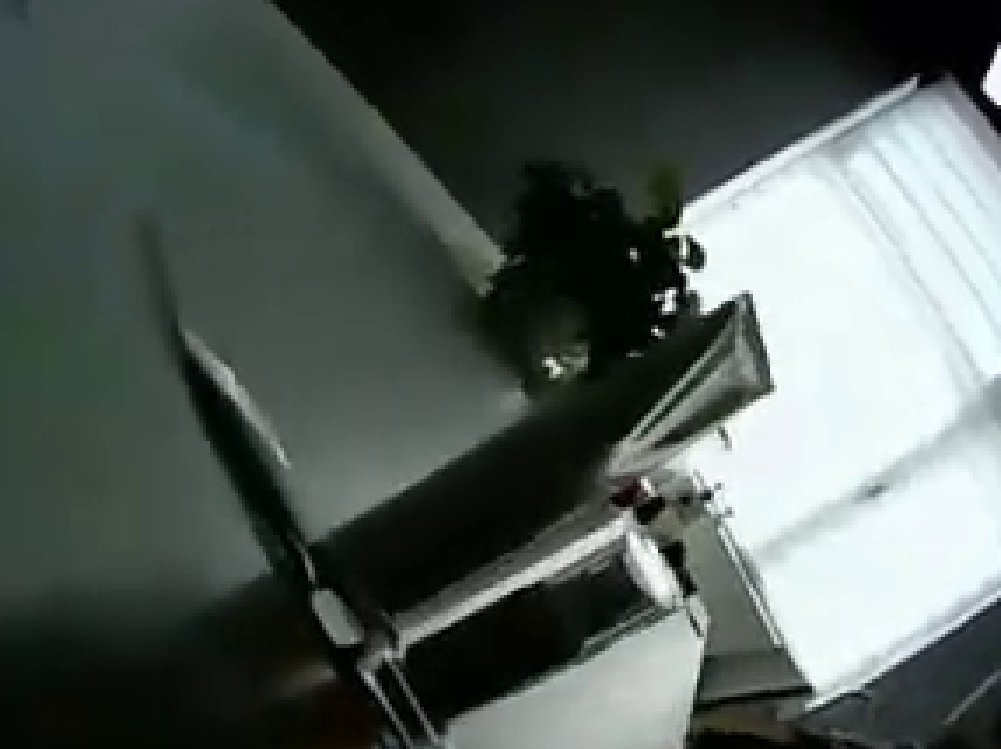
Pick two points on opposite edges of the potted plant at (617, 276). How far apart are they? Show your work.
Actual size ≈ 28.5 cm
Edge pixels: (497, 270), (689, 281)
Apparent size = √((689 - 497)² + (281 - 270)²) = 192 px
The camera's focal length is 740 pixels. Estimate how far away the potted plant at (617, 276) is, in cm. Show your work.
Depth = focal length · actual size / apparent size = 740 · 28.5 / 192 = 109.8 cm
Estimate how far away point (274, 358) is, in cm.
35.9
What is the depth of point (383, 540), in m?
0.230
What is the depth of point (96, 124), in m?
0.307
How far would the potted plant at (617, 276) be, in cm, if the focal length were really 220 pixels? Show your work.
Depth = focal length · actual size / apparent size = 220 · 28.5 / 192 = 32.7 cm
